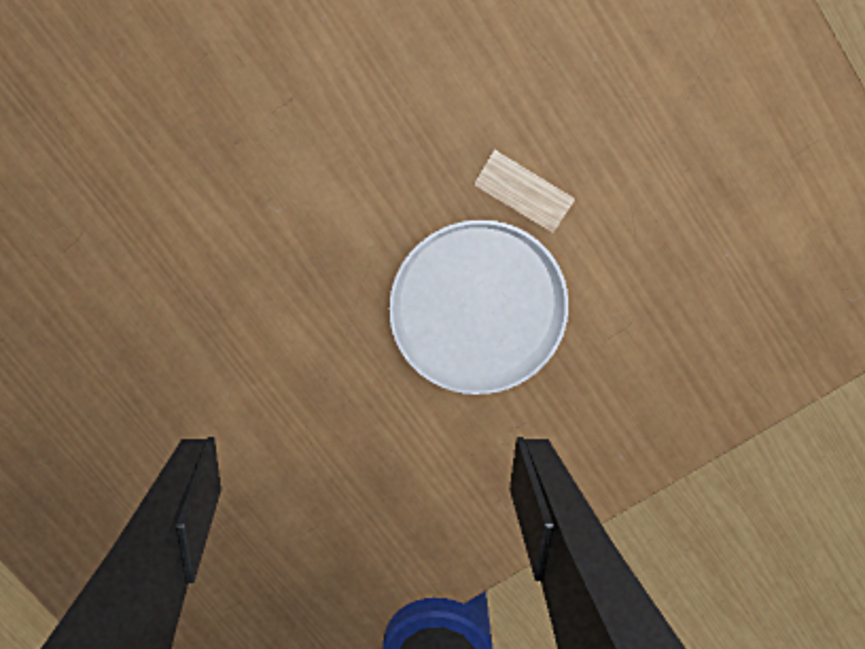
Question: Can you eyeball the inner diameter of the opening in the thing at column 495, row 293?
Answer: Approx. 11.6 cm

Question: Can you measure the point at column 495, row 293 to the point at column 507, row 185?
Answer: Approx. 7.3 cm

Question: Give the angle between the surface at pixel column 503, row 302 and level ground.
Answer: Approx. 0 degrees

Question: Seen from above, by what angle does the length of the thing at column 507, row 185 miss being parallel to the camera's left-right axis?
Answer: Approx. 31 degrees

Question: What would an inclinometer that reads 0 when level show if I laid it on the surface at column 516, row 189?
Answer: Approx. 0 degrees

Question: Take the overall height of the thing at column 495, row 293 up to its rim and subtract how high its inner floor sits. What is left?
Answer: Approx. 1.7 cm

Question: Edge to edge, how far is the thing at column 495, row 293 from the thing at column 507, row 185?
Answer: Approx. 1.1 cm

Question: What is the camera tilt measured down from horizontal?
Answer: Approx. 76 degrees

